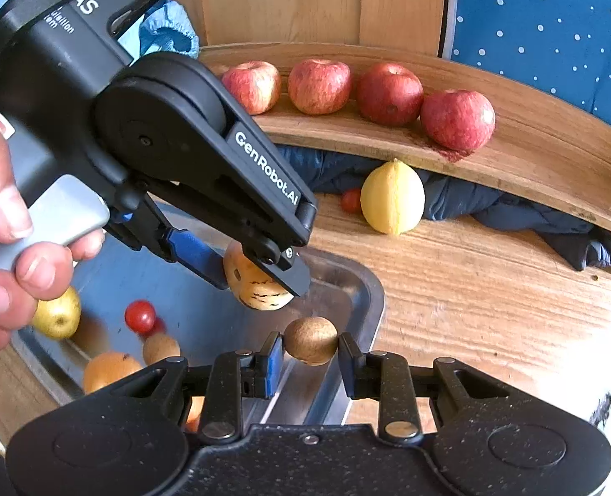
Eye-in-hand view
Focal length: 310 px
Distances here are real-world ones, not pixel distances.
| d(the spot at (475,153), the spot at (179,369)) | 29.1 cm |
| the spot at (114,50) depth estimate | 6.3 cm |
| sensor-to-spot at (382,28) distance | 26.8 cm |
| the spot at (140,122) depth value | 6.8 cm |
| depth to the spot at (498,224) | 27.2 cm |
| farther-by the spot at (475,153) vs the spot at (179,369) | 17.3 cm |
